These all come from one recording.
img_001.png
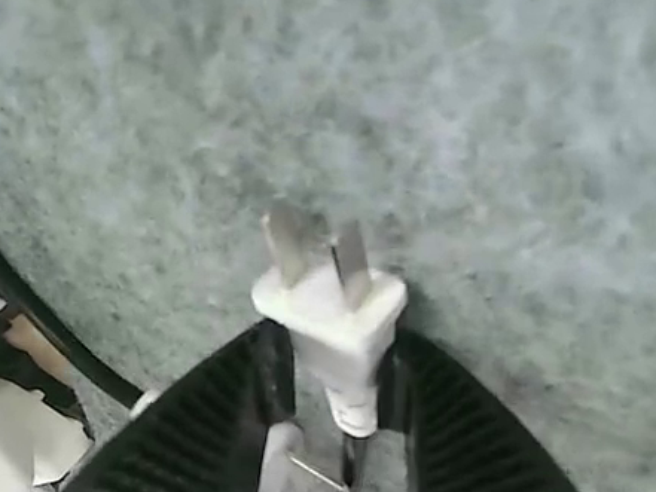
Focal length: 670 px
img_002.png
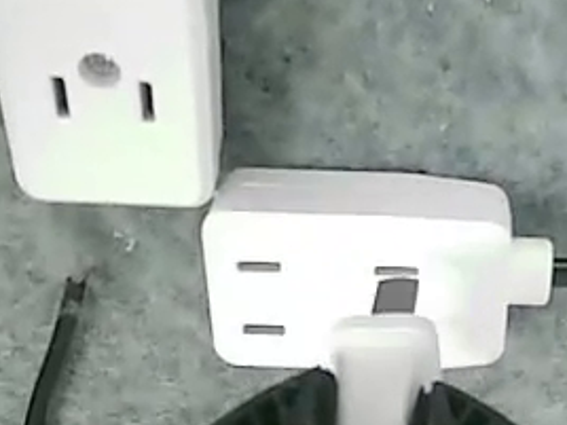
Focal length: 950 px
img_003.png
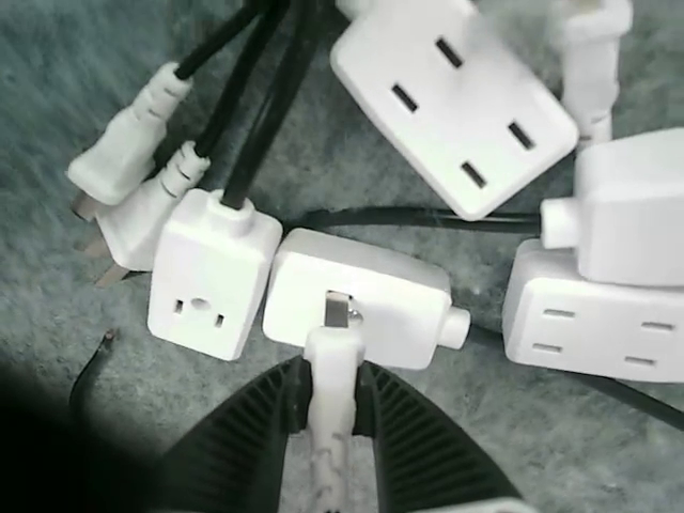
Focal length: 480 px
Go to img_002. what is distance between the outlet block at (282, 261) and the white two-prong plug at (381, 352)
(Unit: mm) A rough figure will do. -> About 28 mm.
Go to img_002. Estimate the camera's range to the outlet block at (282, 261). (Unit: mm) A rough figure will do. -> Roughly 154 mm from the viewpoint.
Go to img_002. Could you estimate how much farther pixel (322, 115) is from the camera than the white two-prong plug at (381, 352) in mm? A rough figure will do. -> Roughly 30 mm farther from the camera.
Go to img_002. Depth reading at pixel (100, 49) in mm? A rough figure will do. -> It's about 140 mm away.
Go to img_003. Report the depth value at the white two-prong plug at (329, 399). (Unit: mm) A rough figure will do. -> I'd estimate 116 mm.
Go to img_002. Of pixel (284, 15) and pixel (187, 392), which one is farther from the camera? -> Pixel (187, 392).
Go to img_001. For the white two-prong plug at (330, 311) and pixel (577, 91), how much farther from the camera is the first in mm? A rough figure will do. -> About 29 mm further away.
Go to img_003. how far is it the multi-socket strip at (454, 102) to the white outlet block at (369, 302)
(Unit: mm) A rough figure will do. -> Looks like 60 mm.
